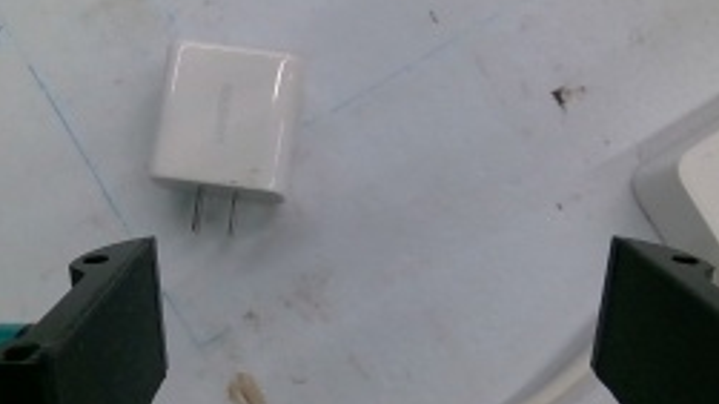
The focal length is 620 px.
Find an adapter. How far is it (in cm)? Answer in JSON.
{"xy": [227, 121], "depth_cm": 21.1}
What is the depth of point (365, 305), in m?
0.232
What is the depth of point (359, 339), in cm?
23.1
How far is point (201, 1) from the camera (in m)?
0.240
